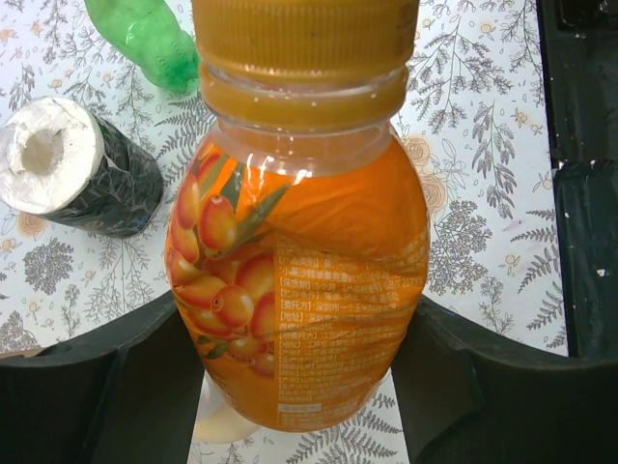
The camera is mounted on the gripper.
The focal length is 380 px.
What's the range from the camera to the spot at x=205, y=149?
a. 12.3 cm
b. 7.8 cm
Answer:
b. 7.8 cm
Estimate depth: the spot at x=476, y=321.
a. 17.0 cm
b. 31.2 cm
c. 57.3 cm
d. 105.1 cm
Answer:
b. 31.2 cm
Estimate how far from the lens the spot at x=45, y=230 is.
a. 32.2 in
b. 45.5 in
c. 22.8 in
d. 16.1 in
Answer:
d. 16.1 in
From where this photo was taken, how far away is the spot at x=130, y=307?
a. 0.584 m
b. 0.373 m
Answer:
b. 0.373 m
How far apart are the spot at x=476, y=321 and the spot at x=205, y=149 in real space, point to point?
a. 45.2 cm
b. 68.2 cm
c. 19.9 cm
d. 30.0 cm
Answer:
d. 30.0 cm
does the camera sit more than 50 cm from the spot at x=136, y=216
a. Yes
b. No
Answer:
b. No
